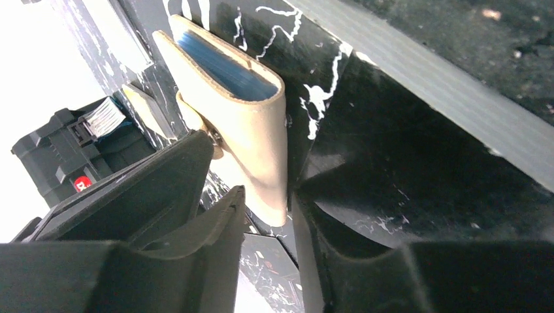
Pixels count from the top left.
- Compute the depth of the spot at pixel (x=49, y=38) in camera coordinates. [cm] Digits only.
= 62.5
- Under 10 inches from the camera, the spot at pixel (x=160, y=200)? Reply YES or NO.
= YES
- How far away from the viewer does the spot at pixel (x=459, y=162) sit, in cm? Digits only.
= 6.7
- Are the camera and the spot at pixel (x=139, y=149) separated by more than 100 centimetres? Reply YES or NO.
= NO
